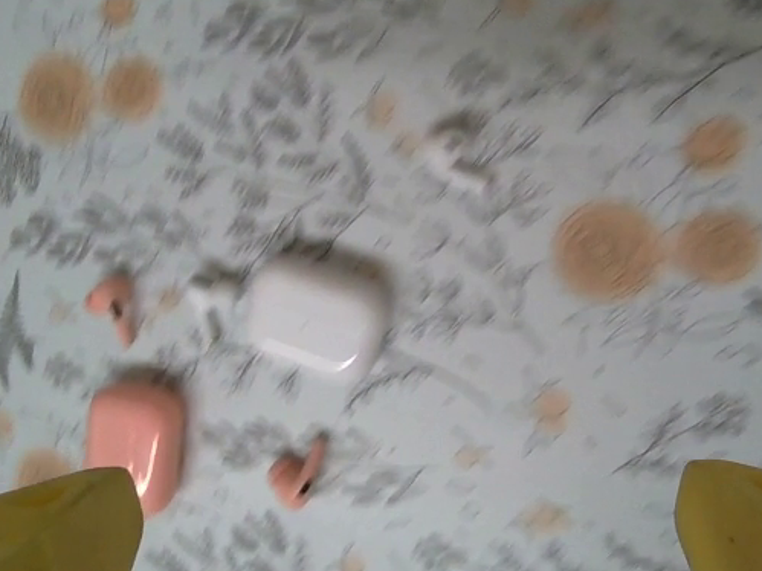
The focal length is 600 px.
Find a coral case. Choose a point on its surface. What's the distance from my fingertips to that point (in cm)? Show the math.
Where the fingertips would meet: pixel (409, 490), depth ≈ 9.3 cm
Coral case: pixel (138, 432), depth ≈ 26.2 cm
Ahead = object depth − fingertip depth = 26.2 − 9.3 = 16.9 cm
Right of the fingertips ≈ -11.8 cm
Down from the fingertips ≈ 3.9 cm
Total distance = √(ahead² + right² + down²) = √(16.9² + (-11.8)² + 3.9²) = 21.0 cm
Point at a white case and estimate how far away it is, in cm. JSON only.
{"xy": [309, 313], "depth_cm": 24.7}
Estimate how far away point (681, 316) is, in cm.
22.9
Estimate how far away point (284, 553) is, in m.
0.27
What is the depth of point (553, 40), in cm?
23.2
